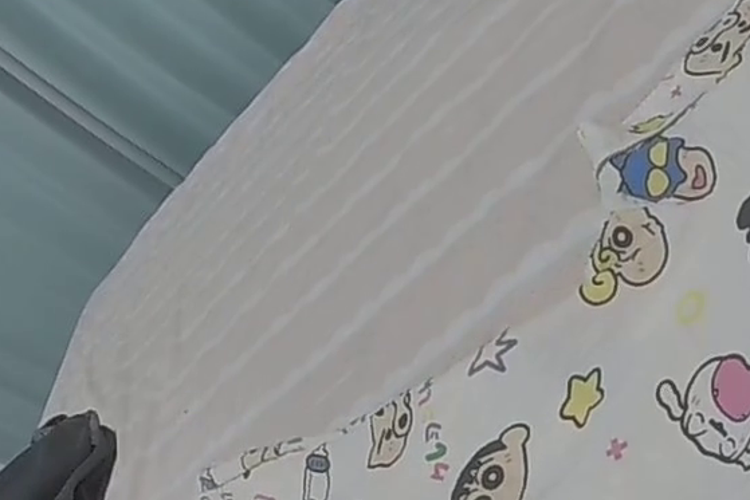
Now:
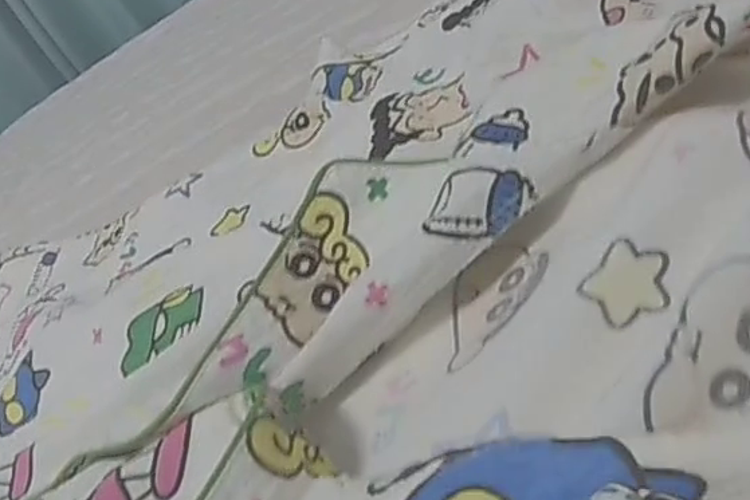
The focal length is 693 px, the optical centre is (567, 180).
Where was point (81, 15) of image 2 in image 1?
[161, 116]
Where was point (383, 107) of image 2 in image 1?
out of view
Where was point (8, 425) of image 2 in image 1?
out of view
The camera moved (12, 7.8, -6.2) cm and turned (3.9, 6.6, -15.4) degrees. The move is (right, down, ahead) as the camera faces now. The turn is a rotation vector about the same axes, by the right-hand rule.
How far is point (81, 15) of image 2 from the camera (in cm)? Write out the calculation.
In image 1: (161, 116)
Lens distortion: too large to triangulate
Depth by eye ≈ 145.9 cm
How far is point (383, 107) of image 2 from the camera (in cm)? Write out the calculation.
In image 1: out of view, so can't triangulate
Depth by eye ≈ 31.5 cm
